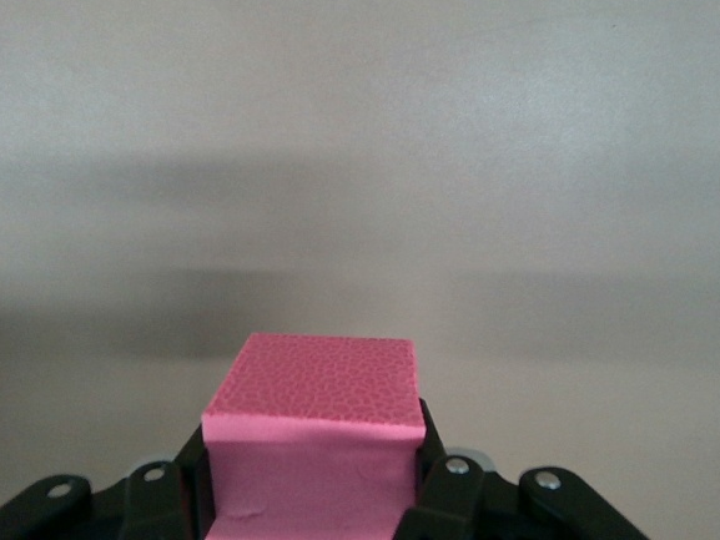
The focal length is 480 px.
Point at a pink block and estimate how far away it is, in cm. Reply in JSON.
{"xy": [315, 424], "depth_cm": 12.2}
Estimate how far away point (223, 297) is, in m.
0.350
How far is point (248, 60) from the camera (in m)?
0.316
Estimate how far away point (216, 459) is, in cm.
12.4
